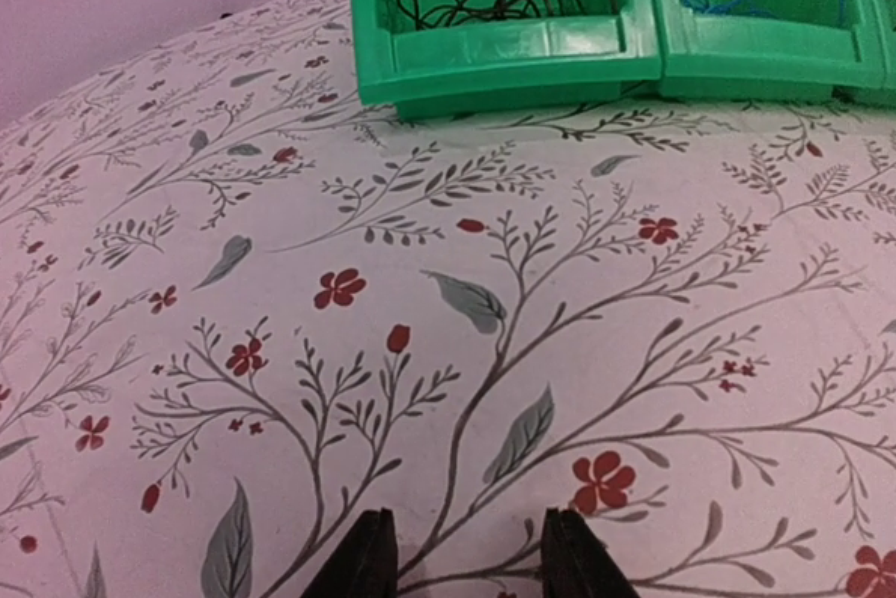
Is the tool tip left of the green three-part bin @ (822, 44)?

yes

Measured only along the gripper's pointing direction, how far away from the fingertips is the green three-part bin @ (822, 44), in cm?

14.1 cm.

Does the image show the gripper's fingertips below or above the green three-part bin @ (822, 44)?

Below.

